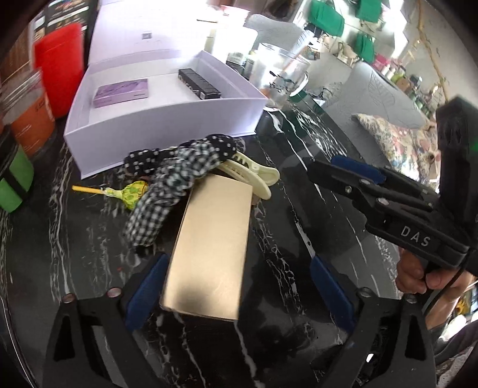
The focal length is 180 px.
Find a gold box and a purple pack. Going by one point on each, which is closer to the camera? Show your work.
Gold box: pixel (203, 283), depth ≈ 9.7 cm
Purple pack: pixel (127, 90), depth ≈ 19.6 cm
Depths: 9.7 < 19.6
Closer to the camera: gold box
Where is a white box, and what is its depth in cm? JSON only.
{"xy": [100, 136], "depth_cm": 11.9}
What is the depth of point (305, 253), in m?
0.167
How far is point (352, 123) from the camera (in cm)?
44.0
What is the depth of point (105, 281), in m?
0.105
